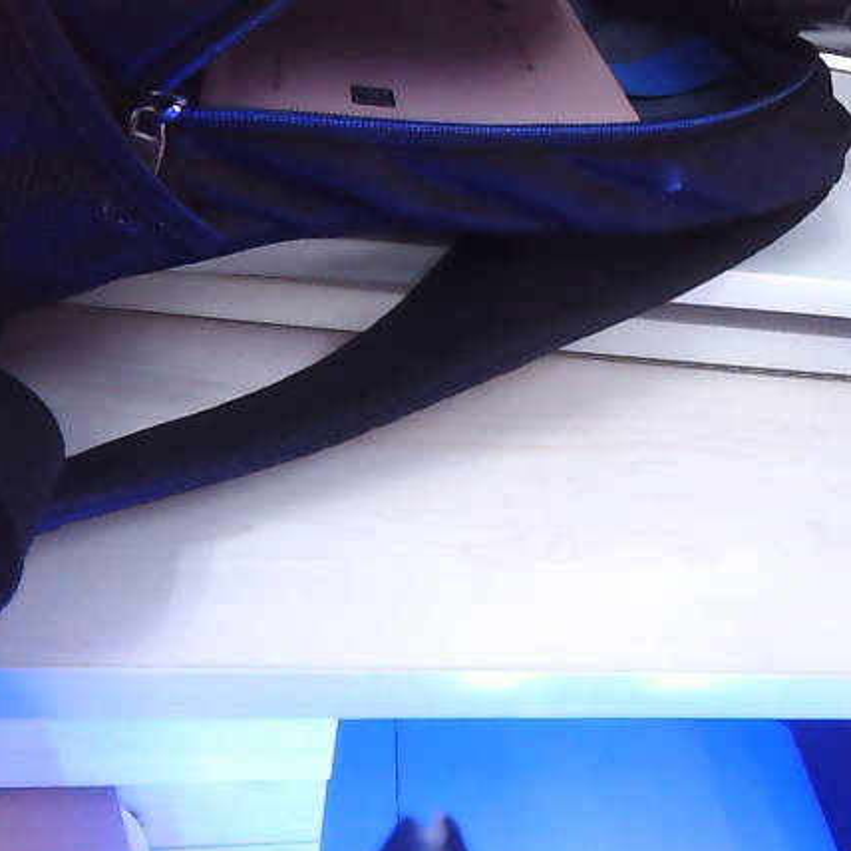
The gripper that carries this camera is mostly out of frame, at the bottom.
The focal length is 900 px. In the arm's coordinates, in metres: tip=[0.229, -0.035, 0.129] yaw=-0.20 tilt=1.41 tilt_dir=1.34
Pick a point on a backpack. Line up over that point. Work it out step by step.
Backpack: pixel (525, 171)
Going straight down, the gripper lands: below the image
Offset right in the image ≈ 0.009 m
Offset up in the image ≈ 0.230 m
Image right, in the arm's axes = (cos(yaw), sin(yaw)) = (cos(-0.20), sin(-0.20)) = (0.980, -0.199)
Image up, in the arm's axes = (-sin(yaw), cos(yaw)) = (0.199, 0.980)
Move = offset right · image right + offset up · image up = 0.009 · (0.980, -0.199) + 0.230 · (0.199, 0.980) = (0.055, 0.224) m
Target = tip + move = (0.229, -0.035) + (0.055, 0.224) = (0.284, 0.189) m
Distance to move = √(0.055² + 0.224²) = 0.231 m
Lined up already (within 0.02 m)? 0.231 ≥ 0.02, so no
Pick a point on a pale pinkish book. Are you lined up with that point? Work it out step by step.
Pale pinkish book: pixel (406, 60)
Going straight down, the gripper lands: below the image
Offset right in the image ≈ -0.038 m
Offset up in the image ≈ 0.321 m
Image right, in the arm's axes = (cos(yaw), sin(yaw)) = (cos(-0.20), sin(-0.20)) = (0.980, -0.199)
Image up, in the arm's axes = (-sin(yaw), cos(yaw)) = (0.199, 0.980)
Move = offset right · image right + offset up · image up = -0.038 · (0.980, -0.199) + 0.321 · (0.199, 0.980) = (0.027, 0.322) m
Target = tip + move = (0.229, -0.035) + (0.027, 0.322) = (0.256, 0.287) m
Distance to move = √(0.027² + 0.322²) = 0.323 m
Lined up (within 0.02 m)? 0.323 ≥ 0.02, so no
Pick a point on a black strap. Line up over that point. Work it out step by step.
Black strap: pixel (362, 378)
Going straight down, the gripper lands: below the image
Offset right in the image ≈ -0.033 m
Offset up in the image ≈ 0.211 m
Image right, in the arm's axes = (cos(yaw), sin(yaw)) = (cos(-0.20), sin(-0.20)) = (0.980, -0.199)
Image up, in the arm's axes = (-sin(yaw), cos(yaw)) = (0.199, 0.980)
Move = offset right · image right + offset up · image up = -0.033 · (0.980, -0.199) + 0.211 · (0.199, 0.980) = (0.010, 0.213) m
Target = tip + move = (0.229, -0.035) + (0.010, 0.213) = (0.239, 0.178) m
Distance to move = √(0.010² + 0.213²) = 0.213 m
Lined up already (within 0.02 m)? 0.213 ≥ 0.02, so no
